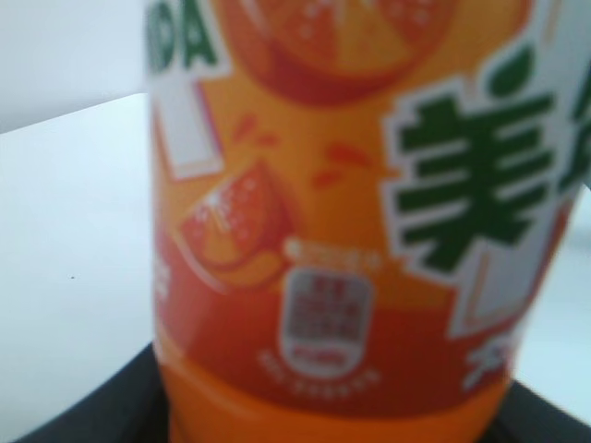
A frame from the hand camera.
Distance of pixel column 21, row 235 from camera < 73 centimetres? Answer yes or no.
yes
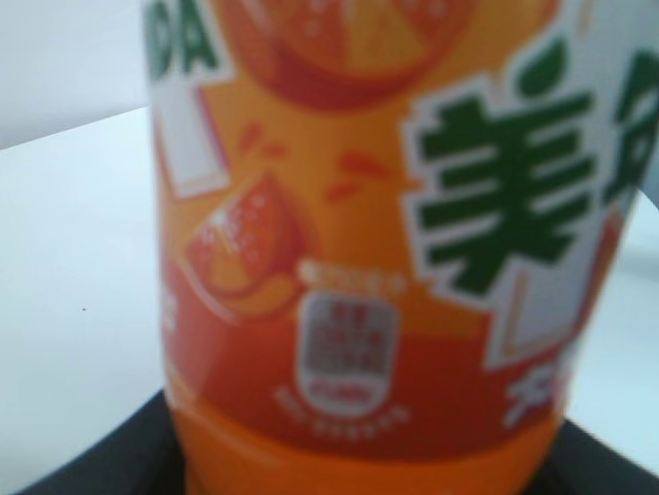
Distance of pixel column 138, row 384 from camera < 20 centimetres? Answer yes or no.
no
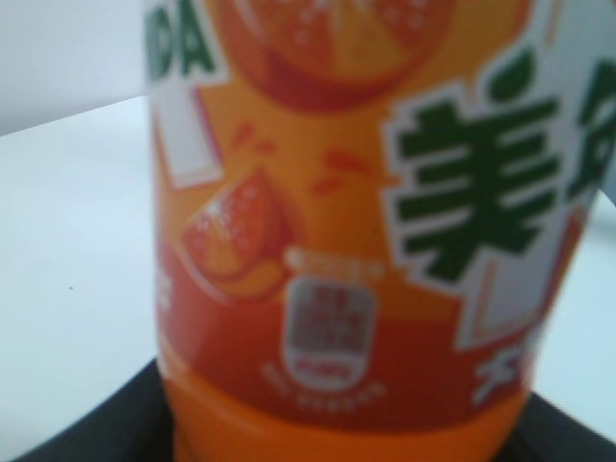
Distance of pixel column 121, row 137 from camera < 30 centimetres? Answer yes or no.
no
